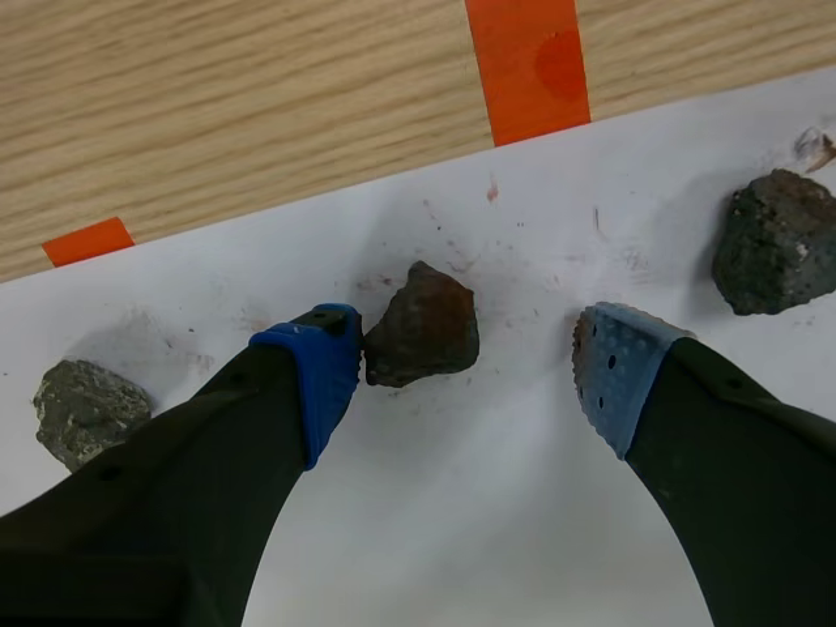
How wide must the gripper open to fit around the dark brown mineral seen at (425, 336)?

About 0.022 m across.

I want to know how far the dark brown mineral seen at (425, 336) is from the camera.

It's about 0.110 m away.

